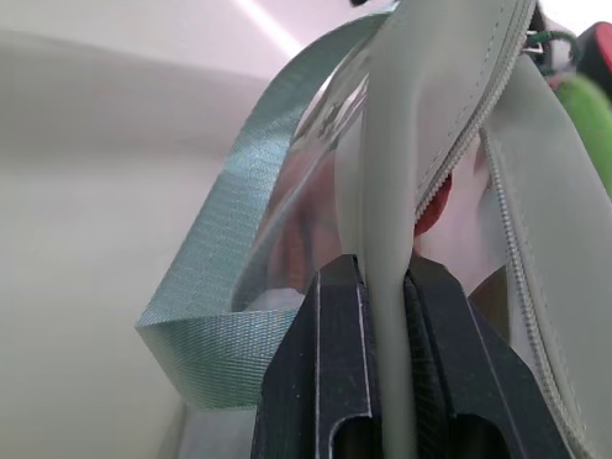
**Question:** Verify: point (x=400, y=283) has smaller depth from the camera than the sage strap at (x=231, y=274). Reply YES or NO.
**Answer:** YES

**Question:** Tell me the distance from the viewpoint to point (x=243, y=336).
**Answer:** roughly 9.5 cm

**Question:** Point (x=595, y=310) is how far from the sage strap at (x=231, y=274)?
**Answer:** roughly 8.4 cm

